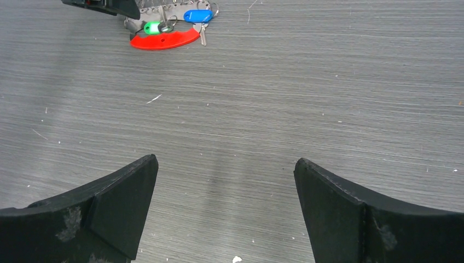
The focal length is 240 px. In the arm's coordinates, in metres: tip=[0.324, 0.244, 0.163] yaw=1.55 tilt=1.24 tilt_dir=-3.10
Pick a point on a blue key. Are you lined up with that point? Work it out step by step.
Blue key: at (193, 16)
Going straight down, the gripper lands at: (248, 192)
Error right in the picture ≈ -0.077 m
Error up in the picture ≈ 0.275 m
Picture right, in the arm's axes = (cos(yaw), sin(yaw)) = (cos(1.55), sin(1.55)) = (0.021, 1.000)
Picture up, in the arm's axes = (-sin(yaw), cos(yaw)) = (-1.000, 0.021)
Move = error right · picture right + error up · picture up = -0.077 · (0.021, 1.000) + 0.275 · (-1.000, 0.021) = (-0.277, -0.071) m
New position = tip + move = (0.324, 0.244) + (-0.277, -0.071) = (0.047, 0.173) m
Length of the move = √((-0.277)² + (-0.071)²) = 0.286 m
Lined up (within 0.02 m)? 0.286 ≥ 0.02, so no
